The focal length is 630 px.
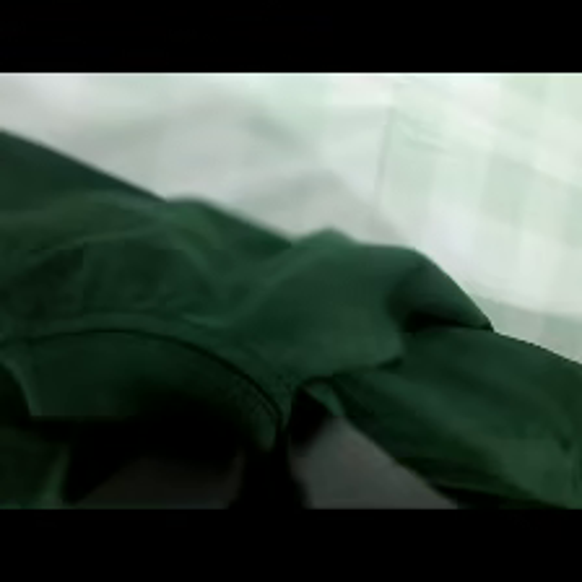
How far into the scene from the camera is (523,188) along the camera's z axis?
390mm

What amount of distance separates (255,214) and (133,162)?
2.43 inches

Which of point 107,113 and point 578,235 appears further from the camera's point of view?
point 578,235

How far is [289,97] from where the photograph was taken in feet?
0.987

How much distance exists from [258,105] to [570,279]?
25.3 cm

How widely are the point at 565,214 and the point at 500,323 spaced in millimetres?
92

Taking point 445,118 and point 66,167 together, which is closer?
point 66,167

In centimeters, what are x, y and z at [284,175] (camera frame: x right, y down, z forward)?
(0.6, -6.1, 30.3)

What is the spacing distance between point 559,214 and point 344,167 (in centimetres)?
17.7

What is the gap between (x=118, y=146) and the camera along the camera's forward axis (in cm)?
26.6

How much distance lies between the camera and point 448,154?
355 mm

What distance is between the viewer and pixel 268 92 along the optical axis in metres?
0.295

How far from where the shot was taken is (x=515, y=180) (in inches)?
15.19

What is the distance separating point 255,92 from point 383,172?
0.274 feet

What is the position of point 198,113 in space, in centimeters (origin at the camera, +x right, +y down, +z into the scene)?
(-3.2, -8.4, 27.9)

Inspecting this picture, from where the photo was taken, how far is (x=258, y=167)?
298 millimetres

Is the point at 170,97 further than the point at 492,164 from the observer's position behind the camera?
No

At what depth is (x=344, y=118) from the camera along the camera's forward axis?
1.042 ft

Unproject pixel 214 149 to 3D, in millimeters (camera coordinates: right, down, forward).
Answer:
(-26, -70, 286)

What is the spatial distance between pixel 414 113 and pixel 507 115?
0.256ft

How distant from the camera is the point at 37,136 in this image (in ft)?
0.819
